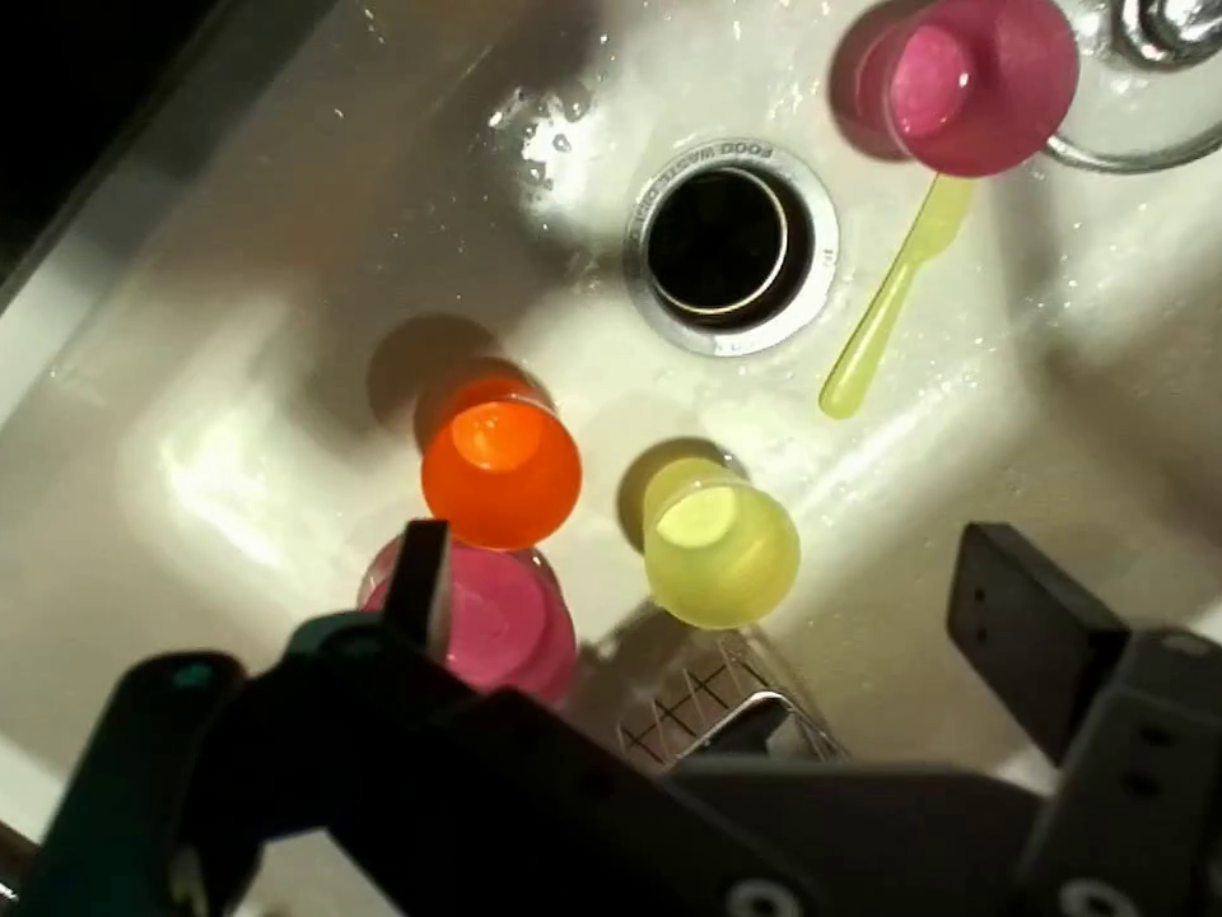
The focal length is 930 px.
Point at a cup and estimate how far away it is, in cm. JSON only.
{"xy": [718, 530], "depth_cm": 49.8}
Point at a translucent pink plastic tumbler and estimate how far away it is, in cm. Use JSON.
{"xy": [968, 71], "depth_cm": 45.7}
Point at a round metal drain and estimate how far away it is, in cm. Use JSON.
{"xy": [736, 231], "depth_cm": 49.3}
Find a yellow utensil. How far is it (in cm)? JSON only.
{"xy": [933, 231], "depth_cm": 48.9}
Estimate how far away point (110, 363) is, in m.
0.485
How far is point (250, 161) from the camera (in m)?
0.474
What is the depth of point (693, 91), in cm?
46.5
